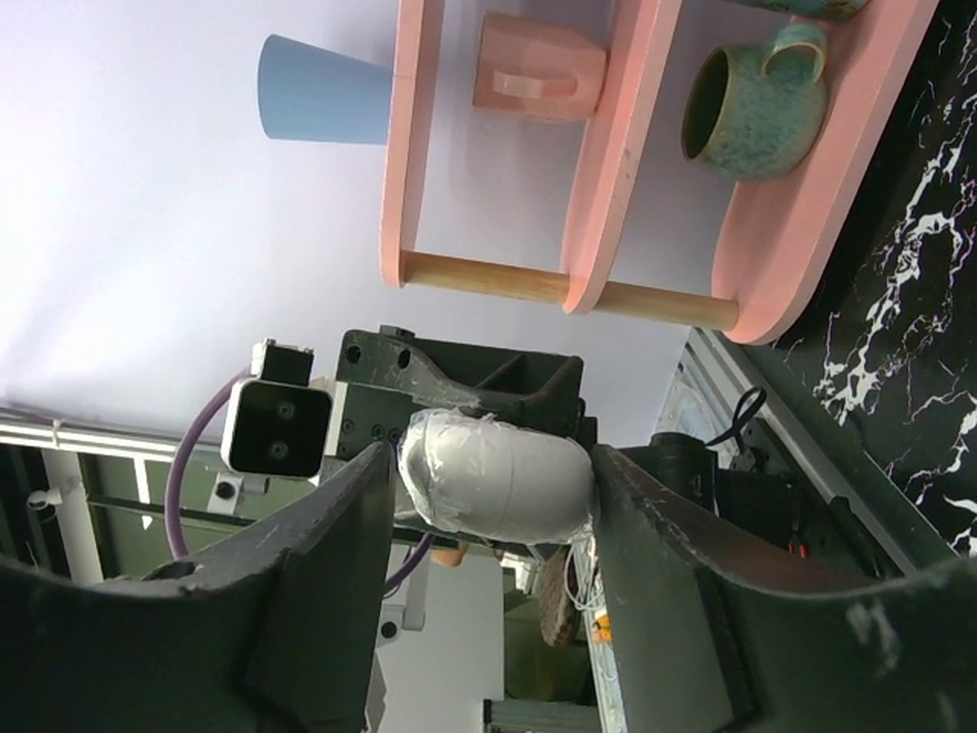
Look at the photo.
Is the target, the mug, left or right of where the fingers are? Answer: right
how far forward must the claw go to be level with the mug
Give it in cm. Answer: 36.4
